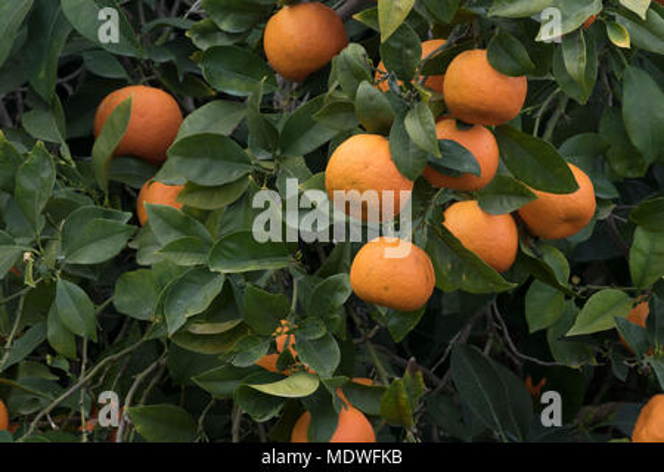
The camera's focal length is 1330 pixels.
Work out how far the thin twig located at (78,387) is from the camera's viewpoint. The estimated depth of the thin twig located at (78,387) from the camera is 111.7 centimetres.
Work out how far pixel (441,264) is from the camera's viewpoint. The estimated depth of pixel (441,264) from the camera is 98.4 centimetres.
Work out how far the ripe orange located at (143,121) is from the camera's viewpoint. The estimated depth of the ripe orange located at (143,121) from the camera is 116.9 centimetres.
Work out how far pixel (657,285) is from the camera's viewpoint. The estimated depth of pixel (657,285) from the camera is 110.8 centimetres.
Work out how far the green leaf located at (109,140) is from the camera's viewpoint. The estimated depth of the green leaf located at (109,140) from the camera is 113.5 centimetres.
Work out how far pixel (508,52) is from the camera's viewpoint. The estimated depth of pixel (508,52) from the camera is 90.8 centimetres.
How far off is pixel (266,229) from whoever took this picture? Relative to the camera, pixel (266,229) sits at a depth of 102.0 centimetres.
